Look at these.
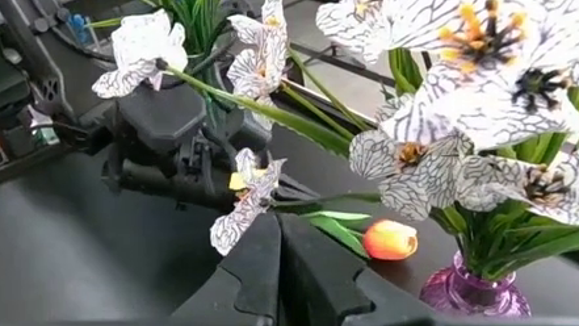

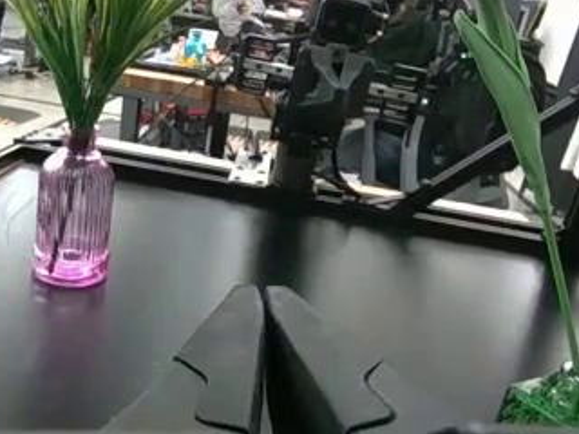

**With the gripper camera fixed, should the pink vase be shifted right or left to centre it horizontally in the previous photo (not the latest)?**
Left

